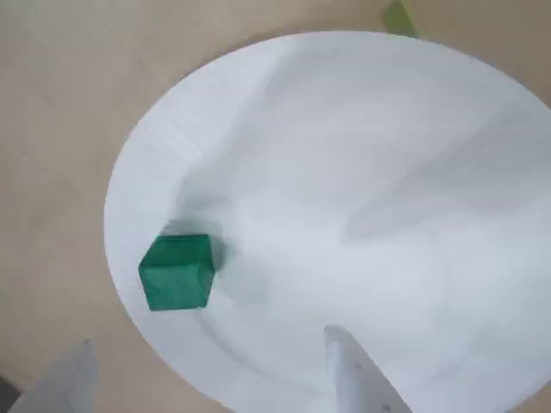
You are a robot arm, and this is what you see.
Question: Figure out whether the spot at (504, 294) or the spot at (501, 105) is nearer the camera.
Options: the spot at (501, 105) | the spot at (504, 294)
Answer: the spot at (501, 105)

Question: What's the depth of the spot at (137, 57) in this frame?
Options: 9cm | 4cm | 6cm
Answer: 9cm

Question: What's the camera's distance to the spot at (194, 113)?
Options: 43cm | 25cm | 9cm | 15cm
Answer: 9cm

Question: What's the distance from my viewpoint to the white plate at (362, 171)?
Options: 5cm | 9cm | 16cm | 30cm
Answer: 9cm

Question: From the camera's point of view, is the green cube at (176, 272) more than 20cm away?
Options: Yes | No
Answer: No

